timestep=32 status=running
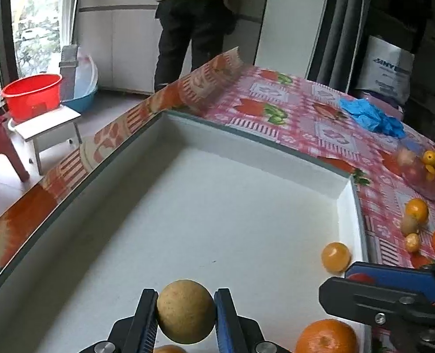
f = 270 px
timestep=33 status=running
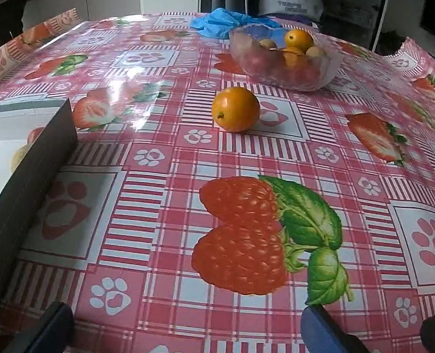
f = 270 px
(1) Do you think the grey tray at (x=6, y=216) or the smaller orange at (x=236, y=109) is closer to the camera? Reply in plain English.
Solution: Between the smaller orange at (x=236, y=109) and the grey tray at (x=6, y=216), the nearer to the camera turns out to be the grey tray.
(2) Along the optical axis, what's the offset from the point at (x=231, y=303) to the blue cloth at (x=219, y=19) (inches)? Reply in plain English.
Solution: Along the depth axis, the blue cloth at (x=219, y=19) lies beyond the point at (x=231, y=303) by 12.1 inches.
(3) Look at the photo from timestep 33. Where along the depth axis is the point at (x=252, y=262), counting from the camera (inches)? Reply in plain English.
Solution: The point at (x=252, y=262) is at a depth of 4.9 inches.
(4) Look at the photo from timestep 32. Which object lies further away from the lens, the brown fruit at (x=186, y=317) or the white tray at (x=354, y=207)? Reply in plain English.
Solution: Of the brown fruit at (x=186, y=317) and the white tray at (x=354, y=207), the more remote from the camera is the white tray.
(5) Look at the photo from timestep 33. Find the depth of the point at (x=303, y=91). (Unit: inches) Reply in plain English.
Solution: The estimated depth of the point at (x=303, y=91) from the camera is 11.0 inches.
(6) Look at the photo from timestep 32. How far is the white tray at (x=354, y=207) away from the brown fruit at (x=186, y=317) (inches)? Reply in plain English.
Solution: The straight-line distance between the white tray at (x=354, y=207) and the brown fruit at (x=186, y=317) is 7.4 inches.
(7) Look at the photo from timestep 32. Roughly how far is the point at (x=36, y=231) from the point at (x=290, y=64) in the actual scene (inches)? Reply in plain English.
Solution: The point at (x=36, y=231) and the point at (x=290, y=64) are 53.2 inches apart.
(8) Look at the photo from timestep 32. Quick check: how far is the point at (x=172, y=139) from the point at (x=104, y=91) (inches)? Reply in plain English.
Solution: The point at (x=172, y=139) and the point at (x=104, y=91) sit about 66.1 inches from each other.
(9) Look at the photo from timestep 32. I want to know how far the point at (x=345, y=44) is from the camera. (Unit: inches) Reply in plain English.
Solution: The point at (x=345, y=44) appears at a camera distance of 42.9 inches.
